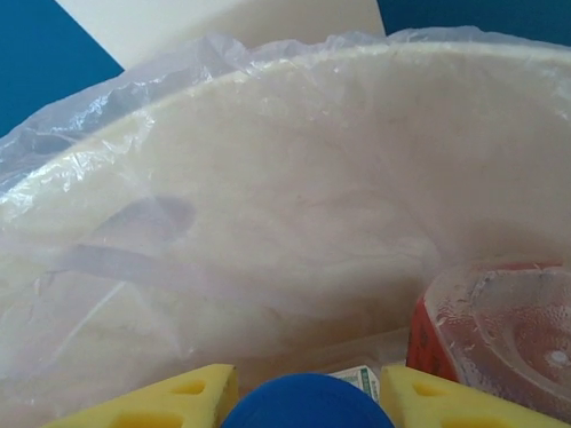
camera-to-spot at [131, 34] distance ... 0.207 metres
range to the spot at [70, 199] ... 0.130 metres
the spot at [335, 393]-to-spot at [101, 237] depth gap ... 0.073 metres
viewer distance to the spot at [316, 12] ... 0.204 metres
the spot at [47, 238] camera range ... 0.139 metres
camera depth of the spot at [203, 29] ... 0.207 metres
